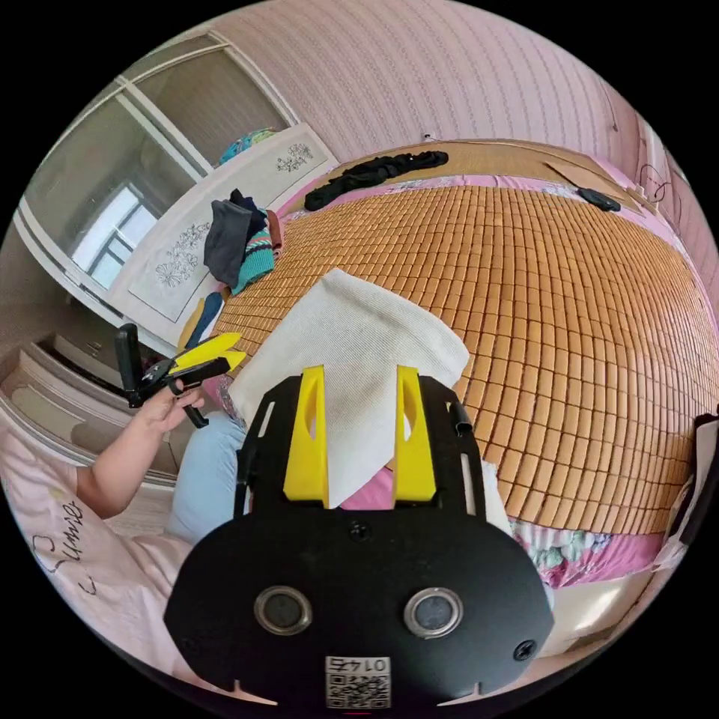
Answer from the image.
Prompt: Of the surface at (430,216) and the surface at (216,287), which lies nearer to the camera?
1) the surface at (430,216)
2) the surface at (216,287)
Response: 1

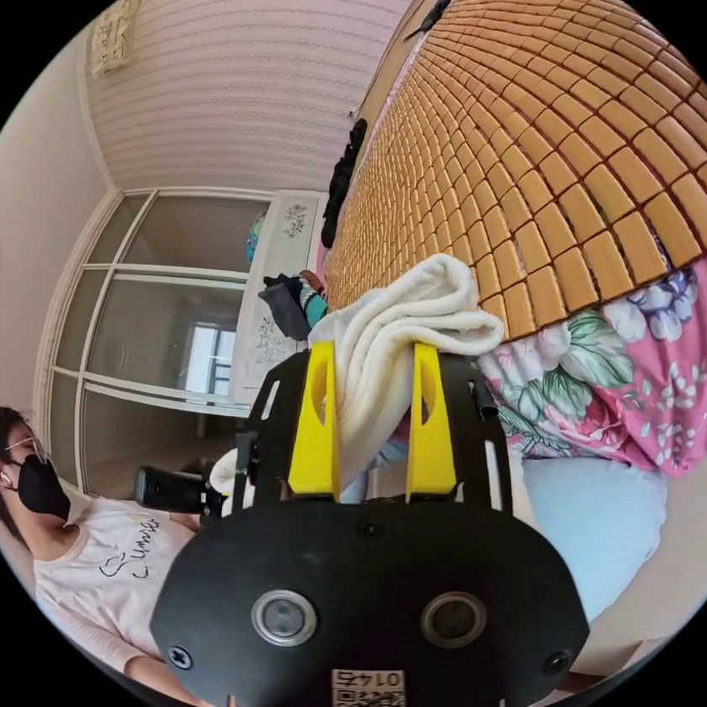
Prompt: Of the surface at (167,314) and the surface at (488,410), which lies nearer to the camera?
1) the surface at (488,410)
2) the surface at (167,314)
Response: 1

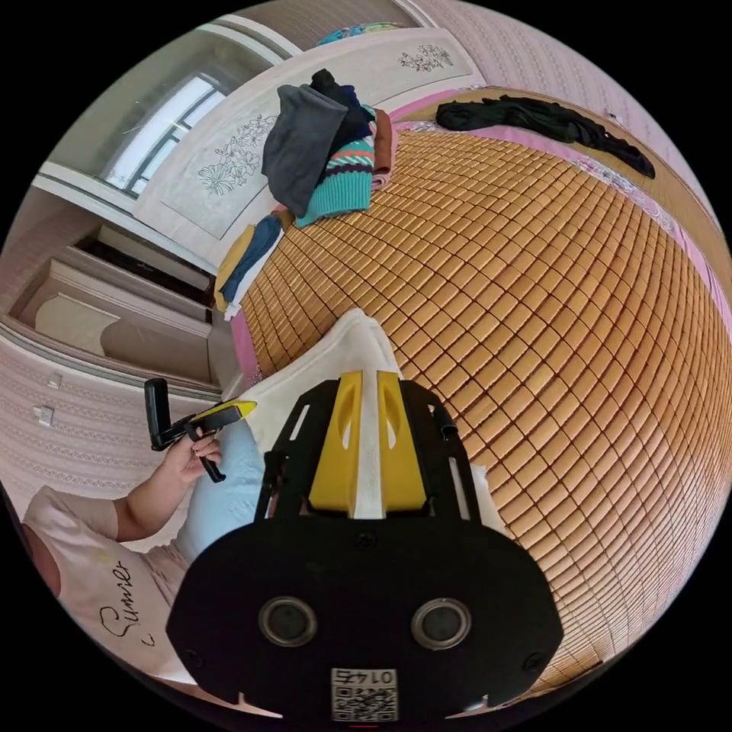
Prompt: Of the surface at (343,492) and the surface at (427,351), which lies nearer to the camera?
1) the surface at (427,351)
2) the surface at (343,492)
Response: 2

